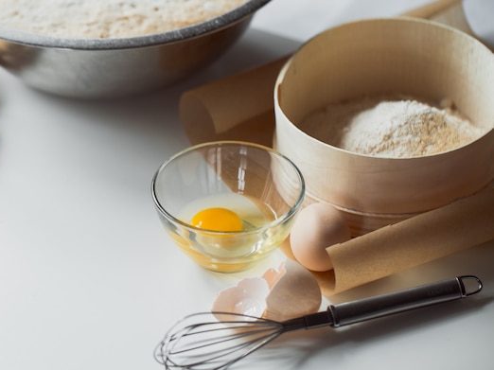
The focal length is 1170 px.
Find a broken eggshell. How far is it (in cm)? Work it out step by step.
Pixel: (273, 294)
Opposite edges: (213, 304), (319, 288)
Size in pixels = sqrt((319 - 213)**2 + (304 - 288)**2) = 107 px
Real size ~ 7.6 cm
Depth = focal length * real size / size in pixels = 1170 * 7.6 / 107 = 83.1 cm
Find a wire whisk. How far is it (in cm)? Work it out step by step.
Pixel: (251, 332)
Opposite edges: (154, 355), (481, 281)
Size in pixels = sqrt((481 - 154)**2 + (355 - 281)**2) = 335 px
Real size ~ 23.8 cm
Depth = focal length * real size / size in pixels = 1170 * 23.8 / 335 = 83.1 cm
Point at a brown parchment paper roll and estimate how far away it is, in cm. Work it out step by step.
Pixel: (233, 107)
Opposite edges: (184, 127), (288, 58)
Size in pixels = sqrt((288 - 184)**2 + (127 - 58)**2) = 125 px
Real size ~ 10.7 cm
Depth = focal length * real size / size in pixels = 1170 * 10.7 / 125 = 100.2 cm
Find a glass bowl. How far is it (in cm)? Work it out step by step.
Pixel: (225, 202)
Opposite edges: (155, 203), (303, 198)
Size in pixels = sqrt((303 - 155)**2 + (203 - 198)**2) = 148 px
Real size ~ 11.6 cm
Depth = focal length * real size / size in pixels = 1170 * 11.6 / 148 = 91.7 cm
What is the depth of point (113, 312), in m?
0.859
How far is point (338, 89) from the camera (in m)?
1.008
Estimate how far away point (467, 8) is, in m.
1.083
